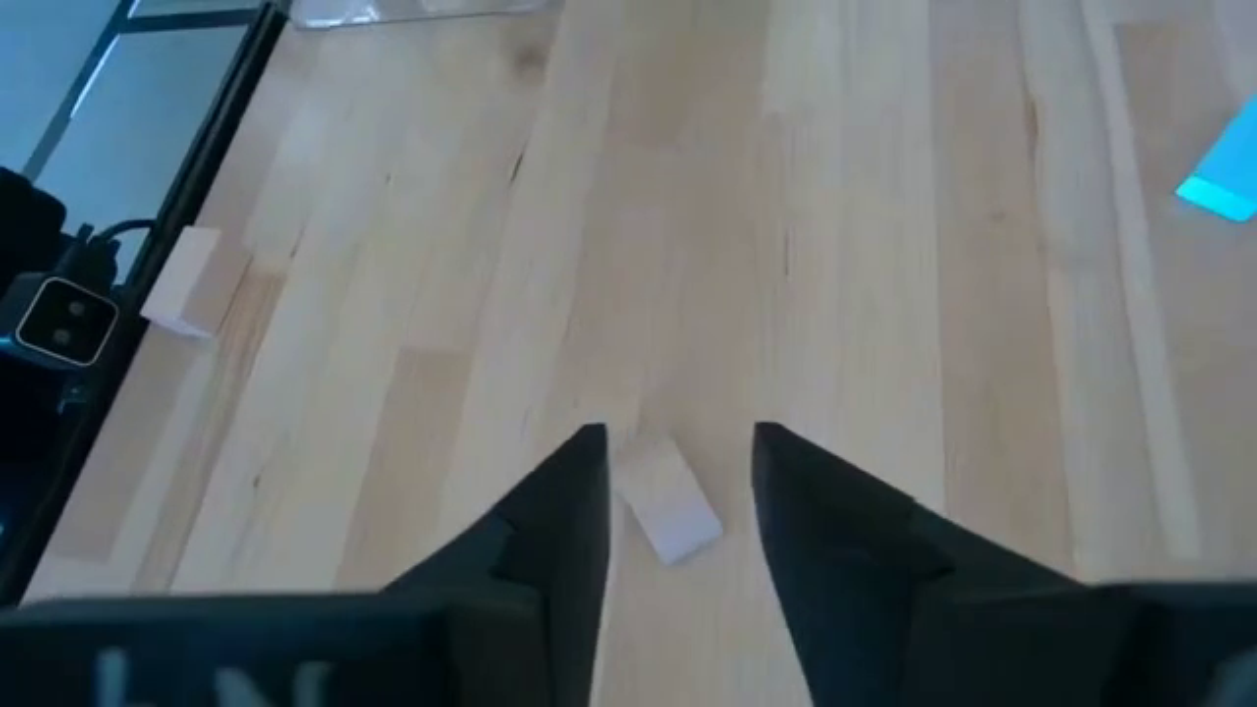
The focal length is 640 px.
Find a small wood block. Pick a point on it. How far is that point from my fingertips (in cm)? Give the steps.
Where the fingertips would meet: pixel (689, 461), depth ~ 10.9 cm
Small wood block: pixel (203, 273), depth ~ 38.7 cm
Ahead = object depth - fingertip depth = 38.7 - 10.9 = 27.8 cm
Right of the fingertips ~ -27.0 cm
Down from the fingertips ~ -6.7 cm
Distance = sqrt(ahead**2 + right**2 + down**2) = sqrt(27.8**2 + (-27.0)**2 + (-6.7)**2) = 39.3 cm
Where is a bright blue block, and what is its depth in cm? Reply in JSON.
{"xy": [1220, 187], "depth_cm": 29.5}
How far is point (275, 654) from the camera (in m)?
0.035
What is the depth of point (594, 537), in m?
0.082
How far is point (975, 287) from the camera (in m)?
0.312
